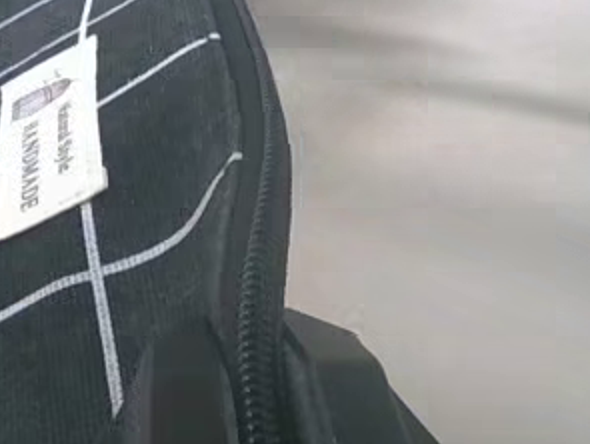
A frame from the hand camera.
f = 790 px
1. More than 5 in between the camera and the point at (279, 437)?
No.
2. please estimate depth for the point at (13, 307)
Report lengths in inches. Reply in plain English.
Looking through the camera, the point at (13, 307) is about 5.1 in away.
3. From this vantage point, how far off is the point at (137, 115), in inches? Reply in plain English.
Along the camera's viewing axis, the point at (137, 115) is 5.7 in out.
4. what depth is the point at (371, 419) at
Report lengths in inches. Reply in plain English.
The picture puts the point at (371, 419) at a depth of 2.7 in.
